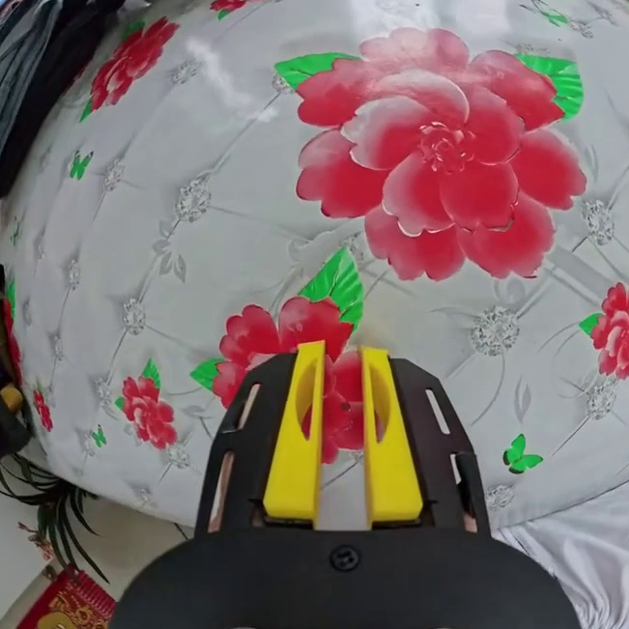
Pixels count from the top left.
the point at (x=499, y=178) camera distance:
244 mm
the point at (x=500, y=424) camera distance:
274 mm
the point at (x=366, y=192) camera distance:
288 mm
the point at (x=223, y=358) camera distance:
367 mm
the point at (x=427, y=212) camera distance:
273 mm
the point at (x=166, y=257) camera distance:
370 mm
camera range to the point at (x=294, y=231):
316 mm
